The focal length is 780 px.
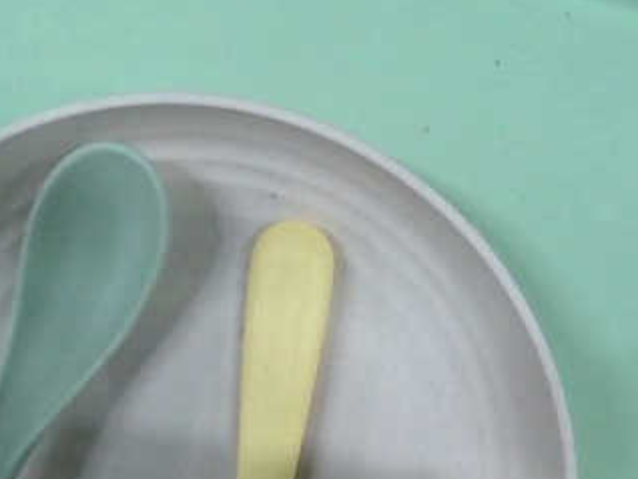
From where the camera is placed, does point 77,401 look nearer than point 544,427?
No

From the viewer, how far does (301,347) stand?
0.202 metres

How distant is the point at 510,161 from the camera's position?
0.209m

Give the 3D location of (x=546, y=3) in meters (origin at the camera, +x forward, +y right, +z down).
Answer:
(0.208, 0.061, -0.063)

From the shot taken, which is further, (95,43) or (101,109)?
(95,43)

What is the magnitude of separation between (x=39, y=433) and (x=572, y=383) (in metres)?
0.141

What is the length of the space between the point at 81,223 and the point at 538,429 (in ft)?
0.412

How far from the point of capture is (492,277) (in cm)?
18.4

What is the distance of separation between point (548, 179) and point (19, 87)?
0.146 metres

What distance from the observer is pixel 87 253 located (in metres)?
0.200

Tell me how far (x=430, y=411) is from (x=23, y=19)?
0.153 metres

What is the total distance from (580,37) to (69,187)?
0.138 m

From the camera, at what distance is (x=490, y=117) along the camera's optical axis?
0.209 metres

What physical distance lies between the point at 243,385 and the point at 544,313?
0.083 metres

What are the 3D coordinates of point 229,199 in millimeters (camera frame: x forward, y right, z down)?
(209, -23, -10)

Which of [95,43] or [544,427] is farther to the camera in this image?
[95,43]

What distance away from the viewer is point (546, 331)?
0.207 metres

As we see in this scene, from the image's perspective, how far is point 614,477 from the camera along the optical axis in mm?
204

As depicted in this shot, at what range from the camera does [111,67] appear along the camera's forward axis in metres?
0.218

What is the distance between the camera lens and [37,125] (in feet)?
0.632

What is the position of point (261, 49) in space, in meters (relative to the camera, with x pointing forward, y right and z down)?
(0.215, -0.015, -0.051)
